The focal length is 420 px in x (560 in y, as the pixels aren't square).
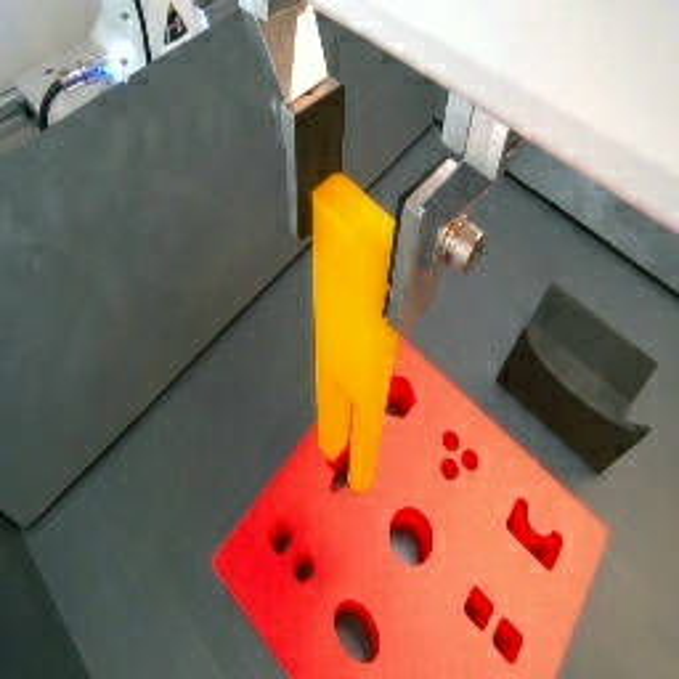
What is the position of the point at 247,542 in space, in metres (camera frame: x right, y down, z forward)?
(-0.066, 0.119, 0.330)

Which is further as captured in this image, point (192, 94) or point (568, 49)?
point (192, 94)

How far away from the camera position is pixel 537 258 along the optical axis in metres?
0.526

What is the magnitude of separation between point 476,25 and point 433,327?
0.419m

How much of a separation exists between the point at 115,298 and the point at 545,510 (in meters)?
0.413

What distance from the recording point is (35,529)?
1.236 feet

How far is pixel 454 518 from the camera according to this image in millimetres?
340

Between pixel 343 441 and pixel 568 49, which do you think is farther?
pixel 343 441

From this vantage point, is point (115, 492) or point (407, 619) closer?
point (407, 619)

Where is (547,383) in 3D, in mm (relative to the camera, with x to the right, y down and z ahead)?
(209, 30, 400)

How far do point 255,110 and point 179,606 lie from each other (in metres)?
0.383

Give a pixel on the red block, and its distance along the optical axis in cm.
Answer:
[425,545], 35.1 cm

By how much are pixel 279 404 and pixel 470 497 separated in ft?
0.649

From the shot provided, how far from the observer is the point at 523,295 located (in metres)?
0.501

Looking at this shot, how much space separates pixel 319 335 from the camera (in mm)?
198

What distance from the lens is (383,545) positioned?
1.082 feet

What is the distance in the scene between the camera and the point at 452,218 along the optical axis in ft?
0.373

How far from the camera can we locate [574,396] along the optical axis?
0.384 metres
